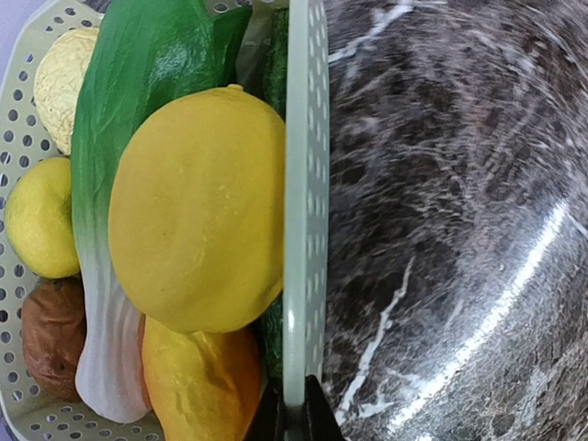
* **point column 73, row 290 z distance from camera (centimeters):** 15.6
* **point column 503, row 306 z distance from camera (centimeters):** 13.4
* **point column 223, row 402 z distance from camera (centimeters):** 10.9
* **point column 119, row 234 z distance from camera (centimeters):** 9.1
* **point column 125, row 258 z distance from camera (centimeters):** 9.0
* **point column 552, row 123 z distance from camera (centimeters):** 12.9
